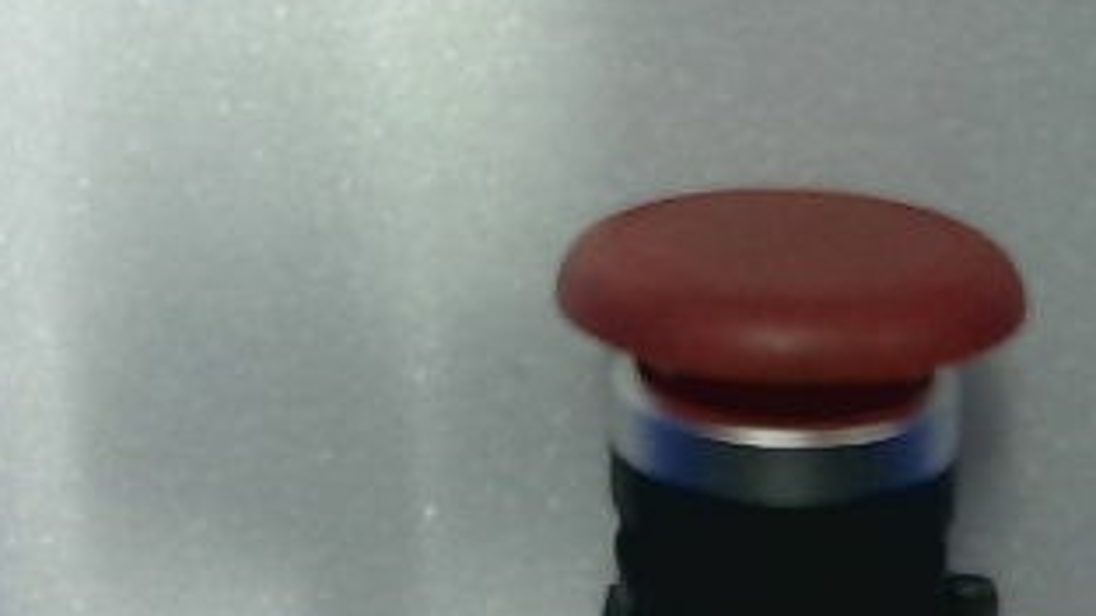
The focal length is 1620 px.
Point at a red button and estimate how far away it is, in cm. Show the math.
Pixel: (768, 288)
Opposite edges: (558, 288), (1024, 288)
Span in pixels = 1024 - 558 = 466 px
Physical span ~ 4.0 cm
Distance from the camera = focal length * physical span / span in pixels = 1620 * 4.0 / 466 = 13.9 cm
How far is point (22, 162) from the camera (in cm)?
15.6
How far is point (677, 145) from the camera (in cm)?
15.6
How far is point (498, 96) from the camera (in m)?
0.156
